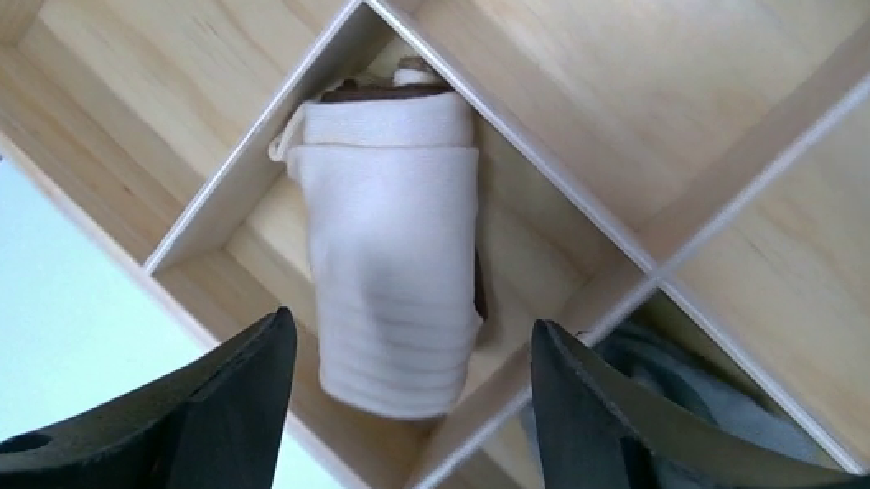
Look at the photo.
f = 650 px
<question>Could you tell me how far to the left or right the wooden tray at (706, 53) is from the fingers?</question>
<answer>right 88 mm</answer>
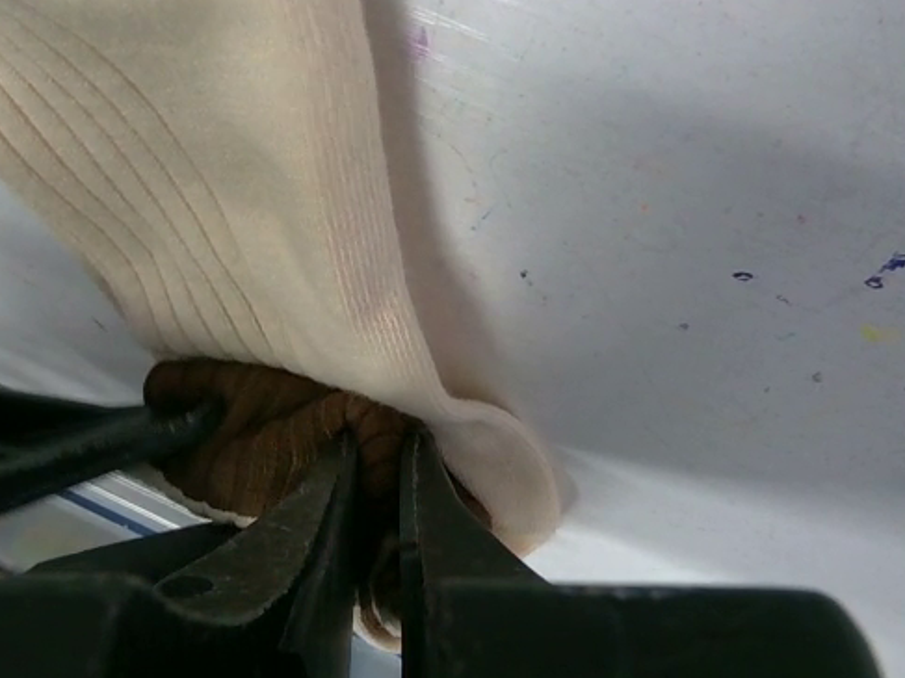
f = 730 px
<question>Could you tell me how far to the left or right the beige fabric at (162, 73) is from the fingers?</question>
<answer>left 30 mm</answer>
